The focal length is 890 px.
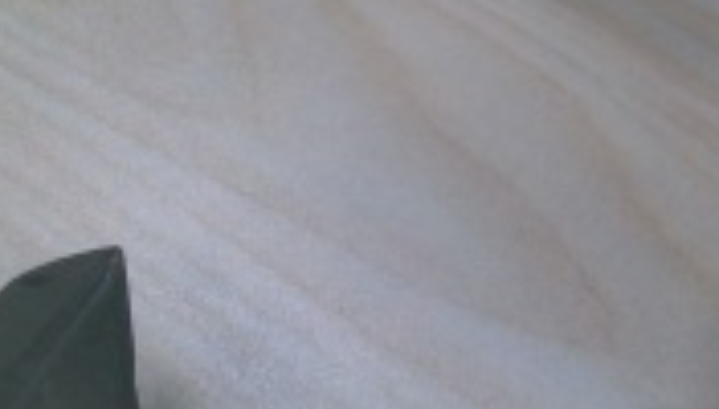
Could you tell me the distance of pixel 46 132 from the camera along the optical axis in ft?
0.419

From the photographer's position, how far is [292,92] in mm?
130

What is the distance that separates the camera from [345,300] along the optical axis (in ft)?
0.367

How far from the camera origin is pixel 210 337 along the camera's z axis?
0.110m

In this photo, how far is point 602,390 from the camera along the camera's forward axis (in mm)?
104

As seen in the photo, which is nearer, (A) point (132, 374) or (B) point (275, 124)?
(A) point (132, 374)

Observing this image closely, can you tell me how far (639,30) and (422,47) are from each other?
3.3 cm

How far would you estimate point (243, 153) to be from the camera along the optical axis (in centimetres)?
12.4

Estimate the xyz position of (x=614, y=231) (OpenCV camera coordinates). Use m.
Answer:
(0.034, 0.004, 0.115)

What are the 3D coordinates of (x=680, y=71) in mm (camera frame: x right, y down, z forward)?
(47, -19, 129)

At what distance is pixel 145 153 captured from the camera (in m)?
0.125

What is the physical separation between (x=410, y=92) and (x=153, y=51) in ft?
0.128

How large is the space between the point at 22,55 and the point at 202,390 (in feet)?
0.203

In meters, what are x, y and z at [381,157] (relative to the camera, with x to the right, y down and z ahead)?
(0.003, -0.006, 0.123)

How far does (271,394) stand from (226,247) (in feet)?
0.070

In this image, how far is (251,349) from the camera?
0.357ft

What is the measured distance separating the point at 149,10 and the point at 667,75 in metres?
0.079

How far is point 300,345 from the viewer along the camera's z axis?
0.109 metres
